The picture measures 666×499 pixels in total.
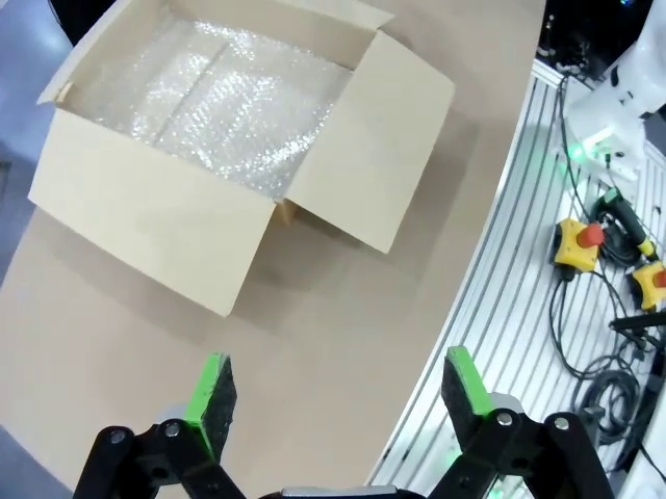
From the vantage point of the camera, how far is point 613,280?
664 millimetres

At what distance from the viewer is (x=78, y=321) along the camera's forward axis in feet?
1.368

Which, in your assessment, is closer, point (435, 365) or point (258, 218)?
point (258, 218)

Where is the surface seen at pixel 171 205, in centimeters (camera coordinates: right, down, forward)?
(-17.7, -6.6, 36.3)

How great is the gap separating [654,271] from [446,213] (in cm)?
56.7

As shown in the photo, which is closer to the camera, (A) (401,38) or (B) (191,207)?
(B) (191,207)

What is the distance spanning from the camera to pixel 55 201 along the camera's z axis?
1.219 ft

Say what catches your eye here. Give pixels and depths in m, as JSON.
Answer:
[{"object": "cardboard box", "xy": [155, 224], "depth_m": 0.366}]

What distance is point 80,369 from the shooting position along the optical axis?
405 mm

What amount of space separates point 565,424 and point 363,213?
0.998 ft

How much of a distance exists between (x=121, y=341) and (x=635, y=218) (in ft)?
3.182

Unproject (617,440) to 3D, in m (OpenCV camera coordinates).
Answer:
(0.579, 0.359, 0.574)

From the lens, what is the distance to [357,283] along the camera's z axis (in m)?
0.454

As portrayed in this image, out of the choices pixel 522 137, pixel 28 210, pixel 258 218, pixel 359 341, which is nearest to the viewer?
pixel 258 218

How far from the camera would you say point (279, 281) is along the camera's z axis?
44.8cm

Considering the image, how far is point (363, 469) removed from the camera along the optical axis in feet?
1.348

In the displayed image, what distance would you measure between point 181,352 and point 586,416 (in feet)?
2.245

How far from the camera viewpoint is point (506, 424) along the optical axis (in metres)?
0.102
